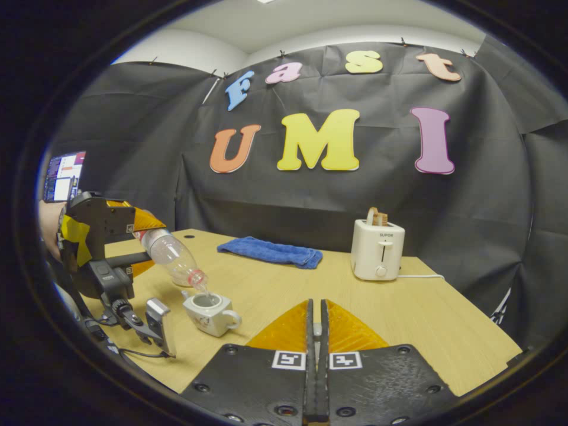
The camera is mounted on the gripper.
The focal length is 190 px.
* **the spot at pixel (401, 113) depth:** 509 mm
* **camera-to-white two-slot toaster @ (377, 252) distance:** 414 mm
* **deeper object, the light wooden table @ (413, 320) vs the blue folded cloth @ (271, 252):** the blue folded cloth
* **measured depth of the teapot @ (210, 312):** 203 mm
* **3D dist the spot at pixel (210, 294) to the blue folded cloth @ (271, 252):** 397 mm
